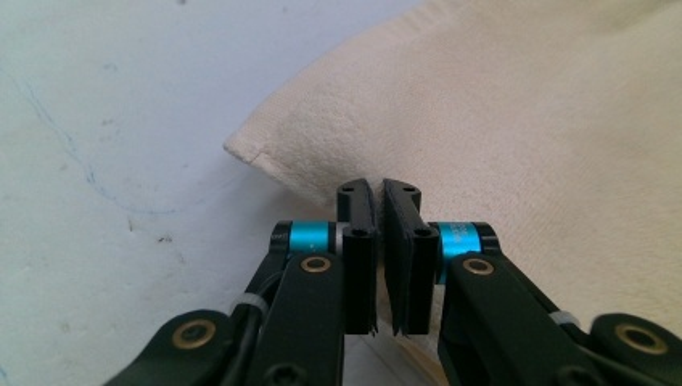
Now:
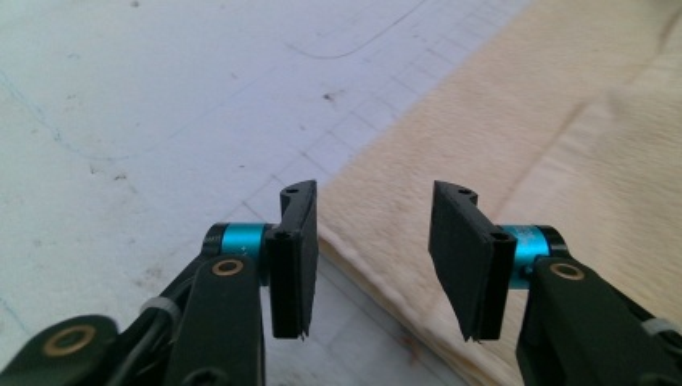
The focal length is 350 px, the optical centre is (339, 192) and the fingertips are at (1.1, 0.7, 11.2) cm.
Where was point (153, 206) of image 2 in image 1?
[205, 284]
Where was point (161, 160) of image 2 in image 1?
[214, 217]
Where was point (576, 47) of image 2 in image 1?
out of view
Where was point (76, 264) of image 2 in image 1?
[111, 361]
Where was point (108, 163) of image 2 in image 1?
[150, 218]
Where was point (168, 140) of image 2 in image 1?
[221, 190]
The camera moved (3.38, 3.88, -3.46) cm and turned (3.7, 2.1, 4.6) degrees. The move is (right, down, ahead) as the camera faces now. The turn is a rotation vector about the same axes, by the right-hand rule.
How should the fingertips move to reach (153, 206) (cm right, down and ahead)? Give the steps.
Same point in image 1: (205, 284)
Lens distortion: small
With the camera's turn undone = (205, 284) rotated by (-3.7, -2.1, -4.6) degrees = (196, 322)
Shift in y = 322 − 206 = 116 px
Pixels from centre = 322 − 192 = 130 px
Depth = (focal length × move down − pixels from centre × move ahead) ÷ shift = (350 × 3.88 − 130 × (-3.46)) ÷ 116 = (1358 − (-449.8)) ÷ 116 = 1807.8 ÷ 116 = 15.6 cm
Right of the camera = (x − centre x) × depth ÷ focal length = (153 − 339) × 15.6 ÷ 350 = -8.3 cm
Down from the camera = (y − centre y) × depth ÷ focal length = (206 − 192) × 15.6 ÷ 350 = 0.6 cm
From the fingertips = (right, down, depth) − fingertips = (-8.3, 0.6, 15.6) − (1.1, 0.7, 11.2) = (-9.4, -0.1, 4.4) cm
Between the fingers? no
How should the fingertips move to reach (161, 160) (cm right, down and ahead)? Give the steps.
Same point in image 1: (214, 217)
Lens distortion: small
With the camera's turn undone = (214, 217) rotated by (-3.7, -2.1, -4.6) degrees = (202, 251)
Shift in y = 251 − 160 = 91 px
Pixels from centre = 251 − 192 = 59 px
Depth = (focal length × move down − pixels from centre × move ahead) ÷ shift = (350 × 3.88 − 59 × (-3.46)) ÷ 91 = (1358 − (-204.14)) ÷ 91 = 1562.14 ÷ 91 = 17.2 cm
Right of the camera = (x − centre x) × depth ÷ focal length = (161 − 339) × 17.2 ÷ 350 = -8.7 cm
Down from the camera = (y − centre y) × depth ÷ focal length = (160 − 192) × 17.2 ÷ 350 = -1.6 cm
From the fingertips = (right, down, depth) − fingertips = (-8.7, -1.6, 17.2) − (1.1, 0.7, 11.2) = (-9.8, -2.3, 6.0) cm
Between the fingers? no
